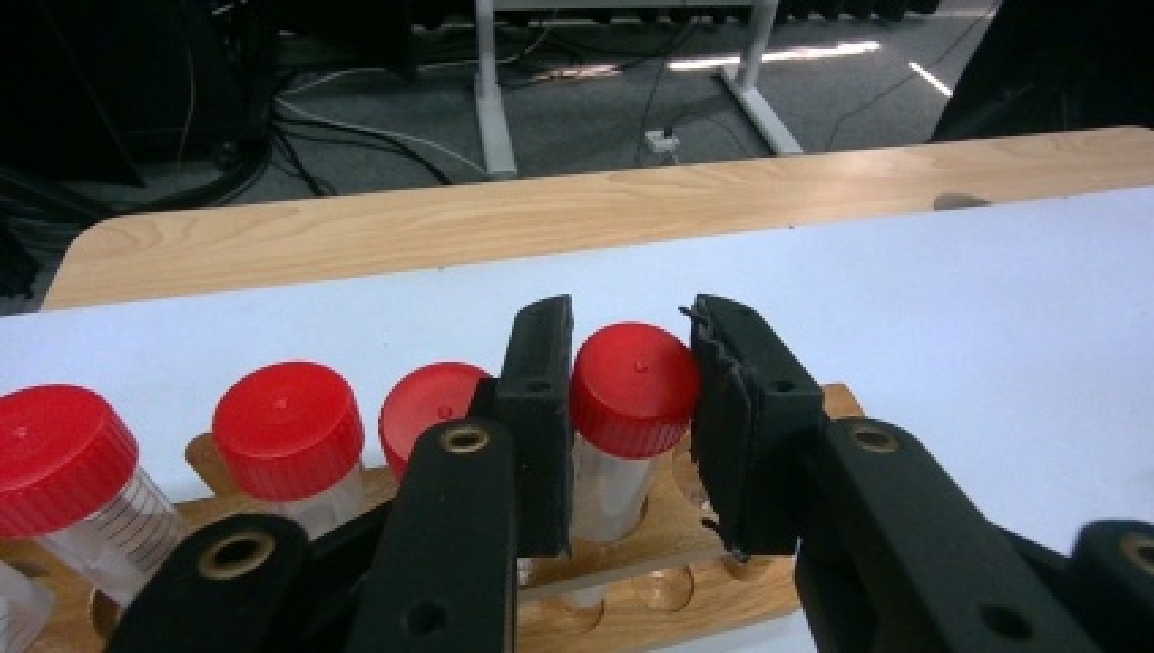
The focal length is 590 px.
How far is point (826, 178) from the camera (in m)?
0.413
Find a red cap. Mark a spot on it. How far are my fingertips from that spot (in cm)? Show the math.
Where the fingertips would meet: at (627, 366), depth ≈ 11.4 cm
Red cap: at (635, 387), depth ≈ 8.6 cm
Forward = object depth − fingertip depth = 8.6 − 11.4 = -2.8 cm
Right of the fingertips ≈ -0.1 cm
Down from the fingertips ≈ 0.1 cm
Total distance = √(forward² + right² + down²) = √((-2.8)² + (-0.1)² + 0.1²) = 2.8 cm
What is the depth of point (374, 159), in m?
1.434
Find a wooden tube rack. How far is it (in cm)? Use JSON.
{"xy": [687, 594], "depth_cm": 19.0}
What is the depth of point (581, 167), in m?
1.445
